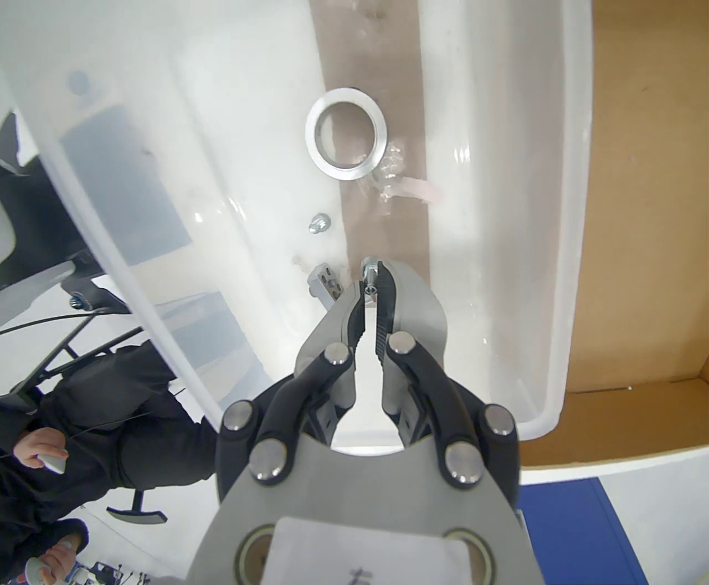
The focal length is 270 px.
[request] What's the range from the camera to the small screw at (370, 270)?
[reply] 129 millimetres
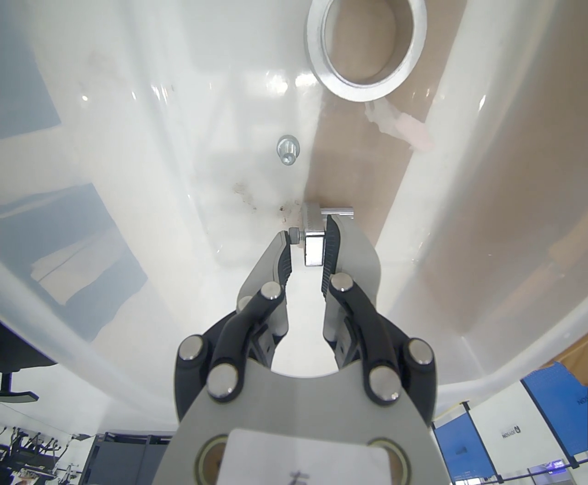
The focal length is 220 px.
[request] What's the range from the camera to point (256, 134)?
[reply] 119 millimetres
